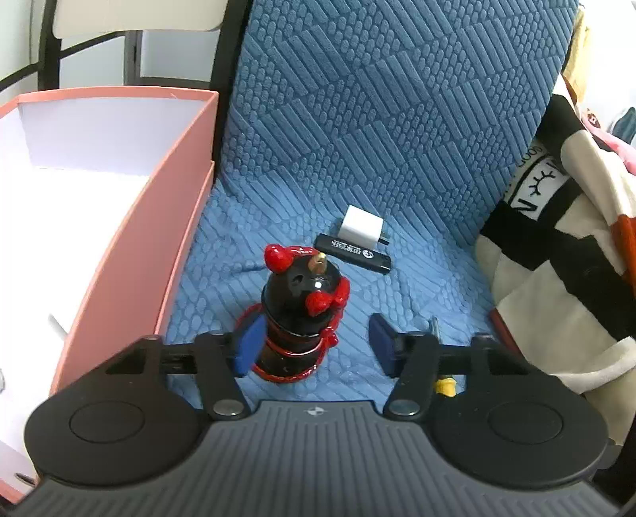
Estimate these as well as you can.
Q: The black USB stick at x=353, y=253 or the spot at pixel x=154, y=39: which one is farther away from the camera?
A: the spot at pixel x=154, y=39
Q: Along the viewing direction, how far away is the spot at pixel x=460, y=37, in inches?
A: 9.0in
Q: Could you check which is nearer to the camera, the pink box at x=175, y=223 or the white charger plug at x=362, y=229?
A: the pink box
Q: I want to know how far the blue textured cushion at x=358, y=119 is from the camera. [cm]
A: 30.0cm
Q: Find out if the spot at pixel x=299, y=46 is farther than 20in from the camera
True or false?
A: false
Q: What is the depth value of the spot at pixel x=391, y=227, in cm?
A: 37.6cm
